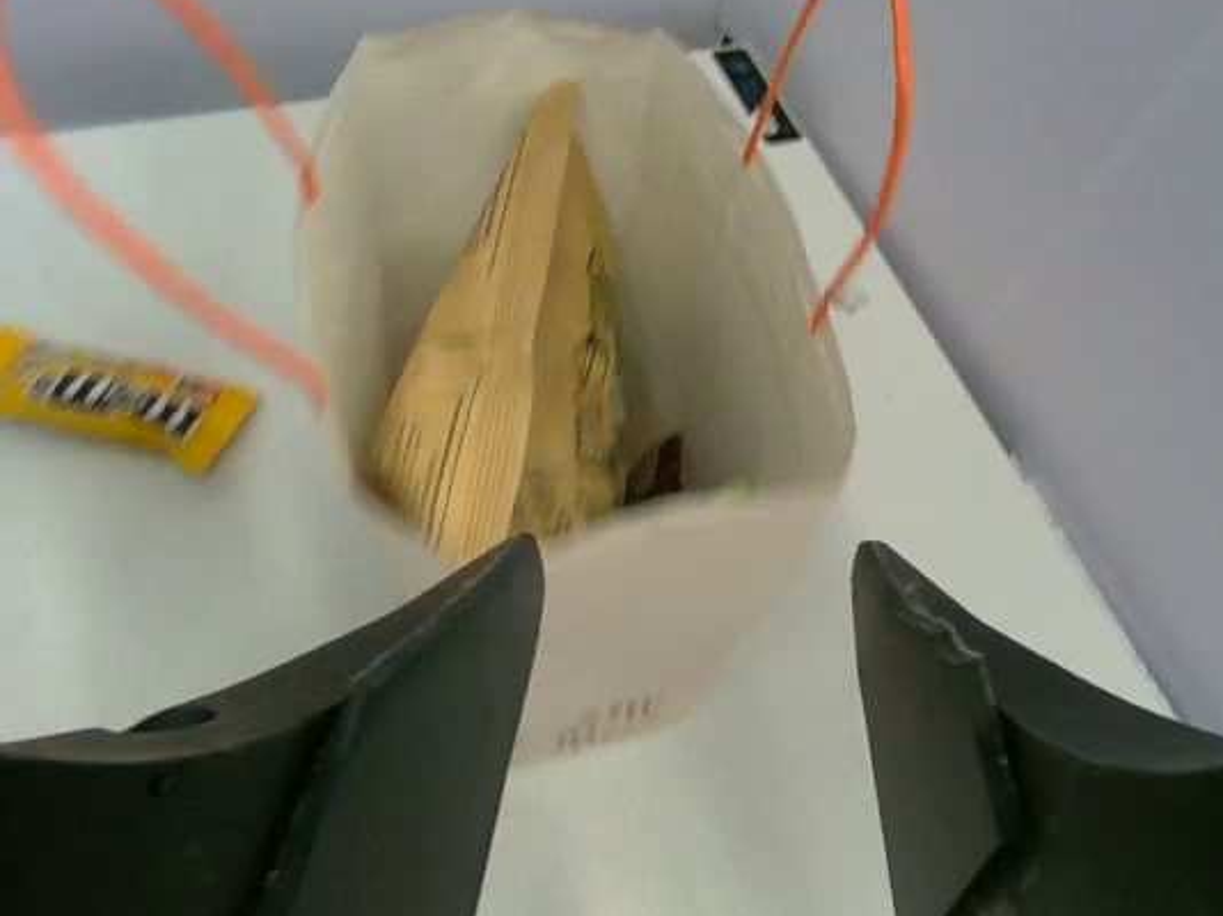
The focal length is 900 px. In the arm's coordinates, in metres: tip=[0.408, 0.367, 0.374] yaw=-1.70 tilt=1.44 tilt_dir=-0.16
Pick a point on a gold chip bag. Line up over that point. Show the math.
Gold chip bag: pixel (493, 358)
Where the gripper would land: (553, 853)
Offset right in the picture ≈ -0.048 m
Offset up in the picture ≈ 0.122 m
Picture right, in the arm's axes = (cos(yaw), sin(yaw)) = (cos(-1.70), sin(-1.70)) = (-0.129, -0.992)
Picture up, in the arm's axes = (-sin(yaw), cos(yaw)) = (0.992, -0.129)
Move = offset right · picture right + offset up · picture up = -0.048 · (-0.129, -0.992) + 0.122 · (0.992, -0.129) = (0.127, 0.032) m
Goal = tip + move = (0.408, 0.367) + (0.127, 0.032) = (0.535, 0.399) m
Length of the move = √(0.127² + 0.032²) = 0.131 m
Lined up before the move (within 0.02 m)? 0.131 ≥ 0.02, so no
